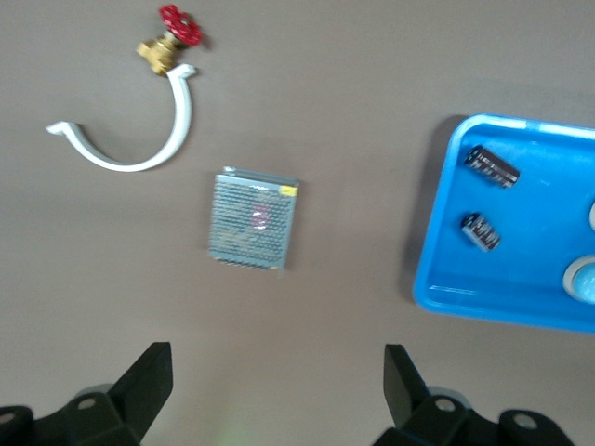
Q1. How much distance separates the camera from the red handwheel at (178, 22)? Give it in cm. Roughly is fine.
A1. approx. 40 cm

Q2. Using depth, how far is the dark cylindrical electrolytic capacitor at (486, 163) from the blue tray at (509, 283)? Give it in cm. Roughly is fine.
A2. approx. 19 cm

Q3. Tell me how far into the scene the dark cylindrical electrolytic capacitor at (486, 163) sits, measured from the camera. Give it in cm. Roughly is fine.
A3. approx. 44 cm

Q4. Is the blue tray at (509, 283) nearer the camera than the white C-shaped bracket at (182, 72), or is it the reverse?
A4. the white C-shaped bracket

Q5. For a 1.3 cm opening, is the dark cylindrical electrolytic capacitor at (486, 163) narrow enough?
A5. no

